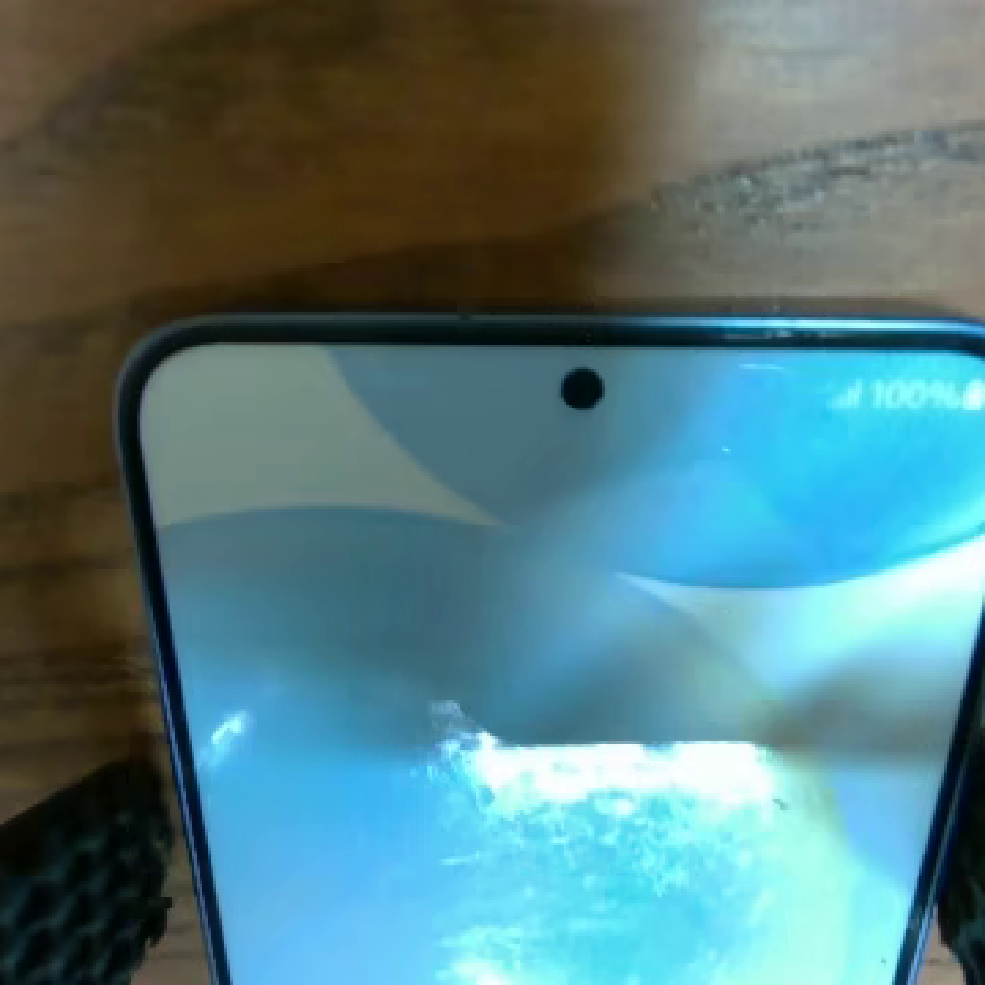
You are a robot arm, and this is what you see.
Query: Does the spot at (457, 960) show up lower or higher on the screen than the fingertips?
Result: lower
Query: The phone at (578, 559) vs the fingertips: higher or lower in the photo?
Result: higher
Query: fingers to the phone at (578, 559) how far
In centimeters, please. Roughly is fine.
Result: 3 cm
